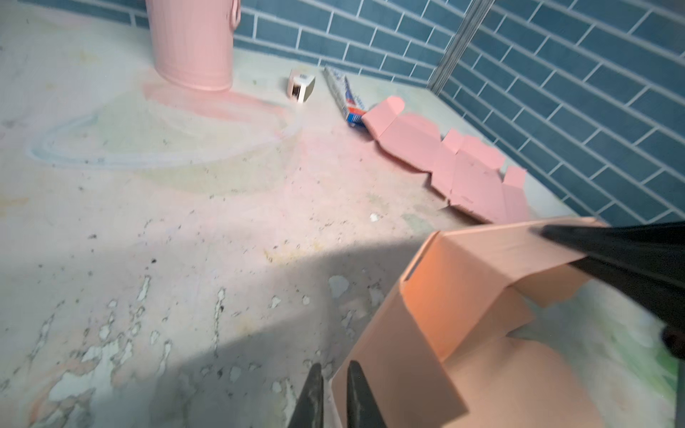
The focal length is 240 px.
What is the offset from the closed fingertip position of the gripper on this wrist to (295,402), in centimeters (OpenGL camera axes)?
(-2.2, -4.4, -5.1)

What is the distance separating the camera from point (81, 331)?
0.133 meters

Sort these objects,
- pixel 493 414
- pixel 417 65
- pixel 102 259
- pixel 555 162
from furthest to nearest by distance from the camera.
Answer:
pixel 417 65 > pixel 555 162 > pixel 493 414 > pixel 102 259

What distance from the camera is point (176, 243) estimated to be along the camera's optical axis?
18.1cm

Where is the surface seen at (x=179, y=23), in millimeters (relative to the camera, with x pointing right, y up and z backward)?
(-168, 215, -263)

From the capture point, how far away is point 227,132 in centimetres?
28.1

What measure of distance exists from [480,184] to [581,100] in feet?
1.218

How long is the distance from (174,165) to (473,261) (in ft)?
0.830

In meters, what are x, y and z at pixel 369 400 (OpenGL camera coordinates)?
(0.011, -0.047, -0.073)

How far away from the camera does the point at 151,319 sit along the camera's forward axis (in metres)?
0.147

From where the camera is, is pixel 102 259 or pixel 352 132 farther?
pixel 352 132

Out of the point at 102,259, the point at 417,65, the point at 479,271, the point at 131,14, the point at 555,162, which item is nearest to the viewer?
the point at 479,271

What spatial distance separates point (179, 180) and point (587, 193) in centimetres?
80.9

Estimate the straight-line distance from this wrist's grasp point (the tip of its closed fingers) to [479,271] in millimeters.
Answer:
73

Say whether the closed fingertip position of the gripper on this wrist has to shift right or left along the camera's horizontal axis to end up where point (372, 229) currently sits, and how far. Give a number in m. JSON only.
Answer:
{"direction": "right", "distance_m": 0.044}

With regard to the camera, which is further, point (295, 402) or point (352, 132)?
point (352, 132)

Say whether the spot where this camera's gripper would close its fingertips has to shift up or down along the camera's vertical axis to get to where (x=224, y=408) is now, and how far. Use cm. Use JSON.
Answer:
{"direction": "down", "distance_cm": 3.9}

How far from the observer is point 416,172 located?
38.0cm

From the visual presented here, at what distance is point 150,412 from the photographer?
0.402 ft

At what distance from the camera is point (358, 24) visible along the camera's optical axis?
0.547 m

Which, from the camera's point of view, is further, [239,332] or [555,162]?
[555,162]

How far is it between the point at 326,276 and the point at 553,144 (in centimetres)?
71.4

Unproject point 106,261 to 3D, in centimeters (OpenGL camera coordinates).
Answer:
(-14.9, -1.6, -15.8)

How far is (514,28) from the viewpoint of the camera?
24.33 inches

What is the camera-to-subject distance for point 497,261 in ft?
0.335

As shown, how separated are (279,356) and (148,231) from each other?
0.130 m

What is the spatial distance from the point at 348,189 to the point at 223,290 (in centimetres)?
17.8
